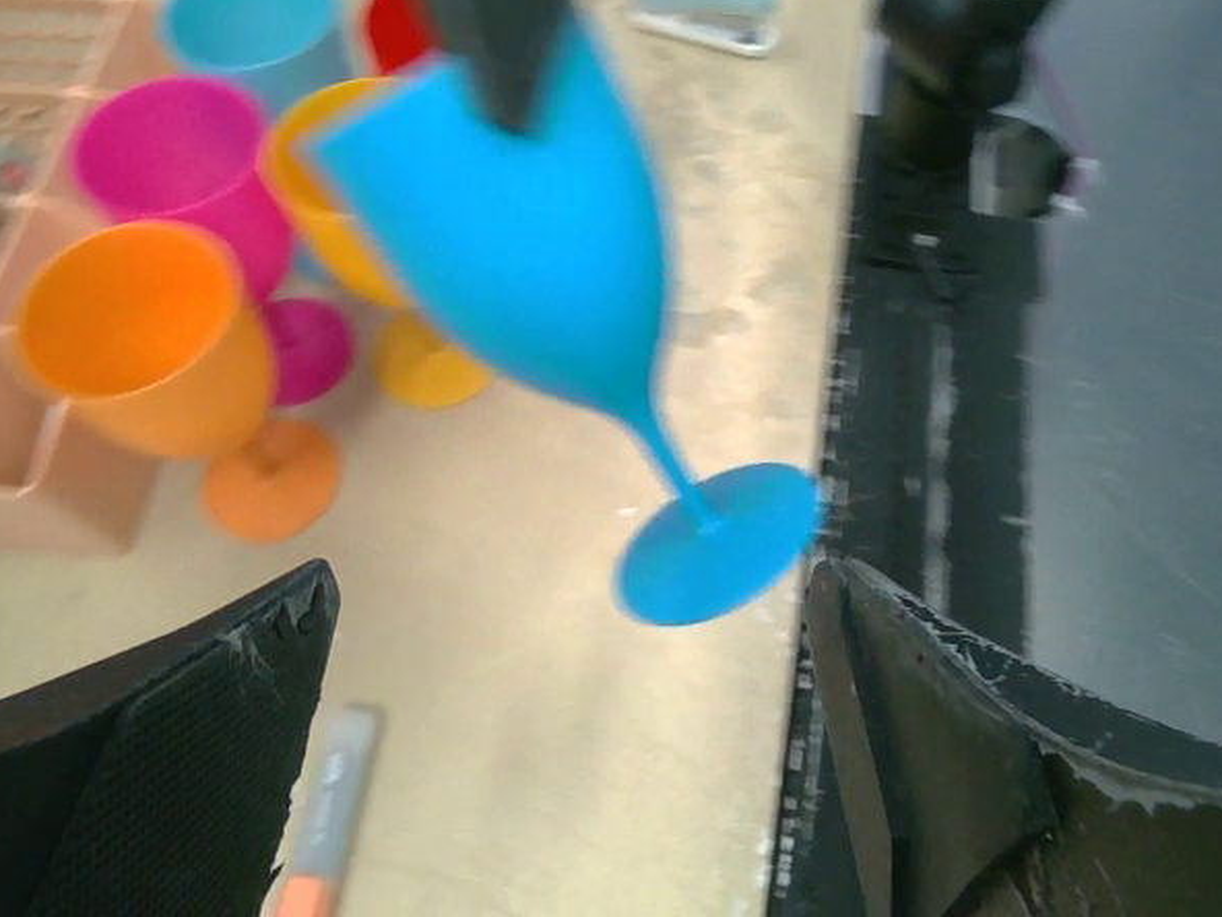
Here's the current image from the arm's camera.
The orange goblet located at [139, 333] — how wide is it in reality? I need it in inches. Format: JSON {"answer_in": 2.9}
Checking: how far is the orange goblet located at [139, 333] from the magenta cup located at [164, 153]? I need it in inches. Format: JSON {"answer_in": 3.5}
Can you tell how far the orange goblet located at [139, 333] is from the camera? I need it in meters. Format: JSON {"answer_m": 0.388}
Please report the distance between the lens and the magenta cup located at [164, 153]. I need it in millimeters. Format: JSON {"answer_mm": 411}
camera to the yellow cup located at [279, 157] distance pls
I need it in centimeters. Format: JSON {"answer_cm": 37.8}
